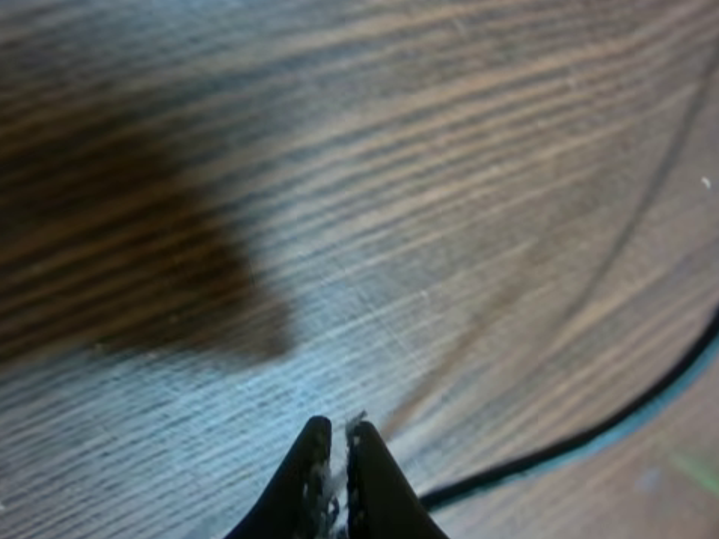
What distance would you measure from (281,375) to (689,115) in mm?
128

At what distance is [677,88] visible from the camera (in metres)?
0.129

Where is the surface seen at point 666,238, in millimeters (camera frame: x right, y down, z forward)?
(92, -9, 148)

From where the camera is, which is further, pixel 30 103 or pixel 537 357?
pixel 537 357

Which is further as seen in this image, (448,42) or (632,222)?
(632,222)

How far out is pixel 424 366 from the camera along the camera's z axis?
5.00 inches

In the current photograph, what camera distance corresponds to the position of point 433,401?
0.434 feet

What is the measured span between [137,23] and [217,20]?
0.013m

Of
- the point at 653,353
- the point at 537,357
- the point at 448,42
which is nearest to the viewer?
the point at 448,42

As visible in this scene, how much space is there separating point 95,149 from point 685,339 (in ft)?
0.606

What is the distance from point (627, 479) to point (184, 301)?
179 millimetres

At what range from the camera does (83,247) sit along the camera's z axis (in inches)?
3.39

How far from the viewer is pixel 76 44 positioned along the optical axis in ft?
0.249

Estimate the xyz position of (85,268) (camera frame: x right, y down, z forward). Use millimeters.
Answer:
(-50, 0, 87)

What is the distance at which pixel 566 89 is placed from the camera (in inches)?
4.54

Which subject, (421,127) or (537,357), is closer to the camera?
(421,127)

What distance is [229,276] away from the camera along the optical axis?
0.323ft

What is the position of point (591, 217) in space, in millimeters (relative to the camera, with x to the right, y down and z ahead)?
(62, -14, 132)

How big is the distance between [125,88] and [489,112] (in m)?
0.074

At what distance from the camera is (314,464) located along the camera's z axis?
7.5 cm

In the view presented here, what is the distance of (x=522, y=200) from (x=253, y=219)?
0.217 feet

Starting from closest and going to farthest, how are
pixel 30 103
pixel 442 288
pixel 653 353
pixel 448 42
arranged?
pixel 30 103
pixel 448 42
pixel 442 288
pixel 653 353

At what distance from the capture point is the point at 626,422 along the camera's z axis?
17.2cm
